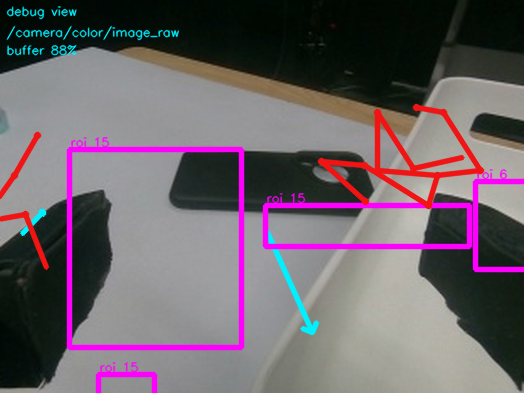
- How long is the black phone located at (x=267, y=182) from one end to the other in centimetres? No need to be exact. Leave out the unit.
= 16
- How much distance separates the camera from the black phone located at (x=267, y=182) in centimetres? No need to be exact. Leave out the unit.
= 30
